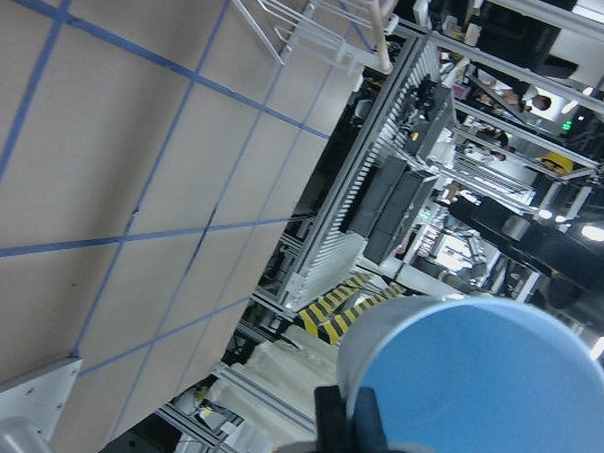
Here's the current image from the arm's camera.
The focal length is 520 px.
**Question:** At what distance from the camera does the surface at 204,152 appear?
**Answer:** about 0.807 m

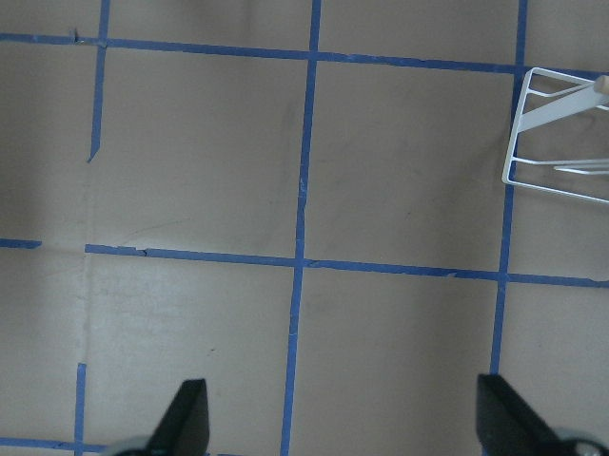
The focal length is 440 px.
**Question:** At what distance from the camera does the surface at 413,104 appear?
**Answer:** about 0.510 m

